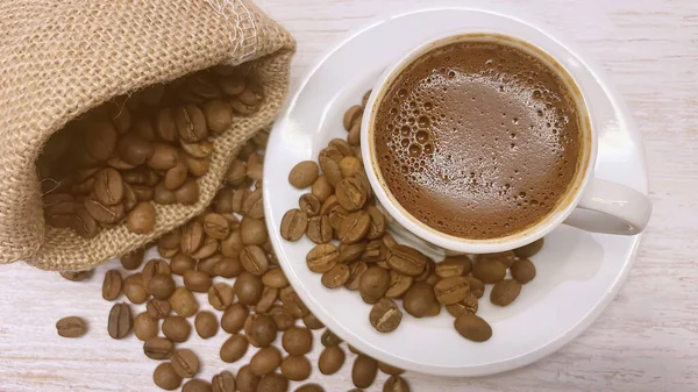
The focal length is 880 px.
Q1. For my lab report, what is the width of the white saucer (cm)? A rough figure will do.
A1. Just about 12 centimeters.

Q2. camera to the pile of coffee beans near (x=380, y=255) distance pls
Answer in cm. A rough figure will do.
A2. 30 centimeters.

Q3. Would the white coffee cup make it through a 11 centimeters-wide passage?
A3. yes

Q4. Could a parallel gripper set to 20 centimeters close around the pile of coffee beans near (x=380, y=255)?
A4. yes

